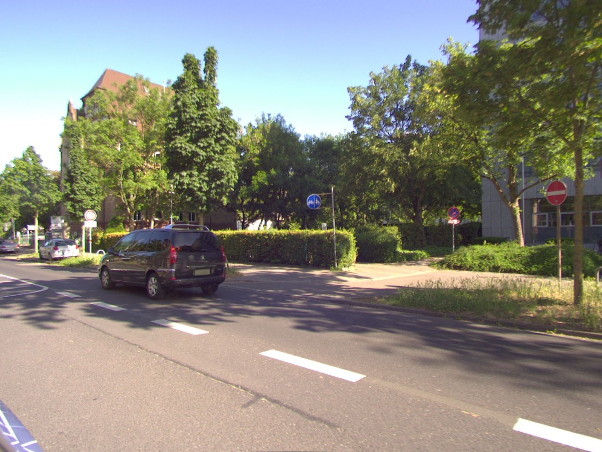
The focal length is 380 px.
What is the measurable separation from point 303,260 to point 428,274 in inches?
216

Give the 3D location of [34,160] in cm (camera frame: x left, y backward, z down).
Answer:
(2103, -2928, -503)

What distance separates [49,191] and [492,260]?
102 ft

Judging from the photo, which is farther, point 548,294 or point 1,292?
point 1,292

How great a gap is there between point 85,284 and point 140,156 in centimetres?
2028

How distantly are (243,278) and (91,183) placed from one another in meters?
18.0

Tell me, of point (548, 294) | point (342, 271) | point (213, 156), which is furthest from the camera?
point (342, 271)

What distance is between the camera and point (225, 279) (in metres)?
8.74

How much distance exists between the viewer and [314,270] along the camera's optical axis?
1593 cm

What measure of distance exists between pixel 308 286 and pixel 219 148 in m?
5.98

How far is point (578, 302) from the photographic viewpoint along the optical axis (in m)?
7.68

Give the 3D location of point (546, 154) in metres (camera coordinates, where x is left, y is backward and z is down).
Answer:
(-10.57, -16.31, -3.00)

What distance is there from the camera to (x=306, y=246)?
1630 centimetres

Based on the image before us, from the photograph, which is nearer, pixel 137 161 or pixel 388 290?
pixel 388 290

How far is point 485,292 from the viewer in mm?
8931

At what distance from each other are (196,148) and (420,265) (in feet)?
41.0

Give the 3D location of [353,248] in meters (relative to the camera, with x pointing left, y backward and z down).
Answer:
(-2.27, -16.13, 0.93)

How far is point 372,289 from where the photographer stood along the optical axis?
36.5ft

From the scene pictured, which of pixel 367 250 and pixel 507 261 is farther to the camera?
pixel 367 250

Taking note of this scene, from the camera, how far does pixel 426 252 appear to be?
24.5 m

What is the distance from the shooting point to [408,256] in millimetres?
21782

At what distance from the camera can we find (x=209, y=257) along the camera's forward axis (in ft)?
27.7

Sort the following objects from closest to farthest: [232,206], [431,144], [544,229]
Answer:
[431,144] < [544,229] < [232,206]
